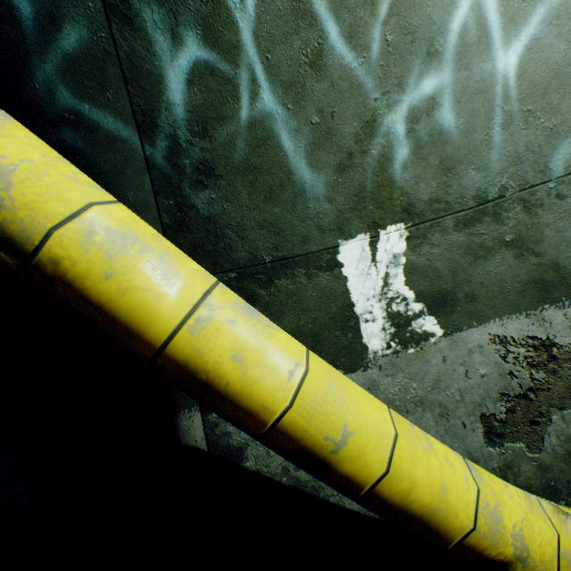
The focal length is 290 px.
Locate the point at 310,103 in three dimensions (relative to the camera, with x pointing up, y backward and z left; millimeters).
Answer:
(1301, -2035, -181)

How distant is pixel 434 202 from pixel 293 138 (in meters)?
1.24

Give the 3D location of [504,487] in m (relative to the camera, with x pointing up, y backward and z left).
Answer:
(-0.97, -1.37, -1.05)

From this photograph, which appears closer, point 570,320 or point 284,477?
point 284,477

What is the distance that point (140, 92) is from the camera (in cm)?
176

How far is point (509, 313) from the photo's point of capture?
222 cm

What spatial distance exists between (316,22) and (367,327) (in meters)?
2.09

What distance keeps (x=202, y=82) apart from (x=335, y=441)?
7.07ft

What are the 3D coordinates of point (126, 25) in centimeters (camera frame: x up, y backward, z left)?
(145, -159, 89)

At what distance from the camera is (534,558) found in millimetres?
1233

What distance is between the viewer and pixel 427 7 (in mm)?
1854

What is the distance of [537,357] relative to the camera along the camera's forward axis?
2141mm

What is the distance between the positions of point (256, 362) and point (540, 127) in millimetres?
2727

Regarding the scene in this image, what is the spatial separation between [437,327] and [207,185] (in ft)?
6.78

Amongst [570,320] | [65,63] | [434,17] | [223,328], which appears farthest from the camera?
[570,320]

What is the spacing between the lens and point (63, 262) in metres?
0.90

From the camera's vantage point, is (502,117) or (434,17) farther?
(502,117)

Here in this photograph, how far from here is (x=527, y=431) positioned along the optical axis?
2061 millimetres

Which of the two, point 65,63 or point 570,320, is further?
point 570,320

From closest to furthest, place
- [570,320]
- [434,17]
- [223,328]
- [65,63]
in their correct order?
[223,328], [65,63], [434,17], [570,320]

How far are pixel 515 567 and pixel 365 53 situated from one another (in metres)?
2.93

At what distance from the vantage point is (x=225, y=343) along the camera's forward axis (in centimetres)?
101

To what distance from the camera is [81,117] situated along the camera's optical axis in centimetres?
175
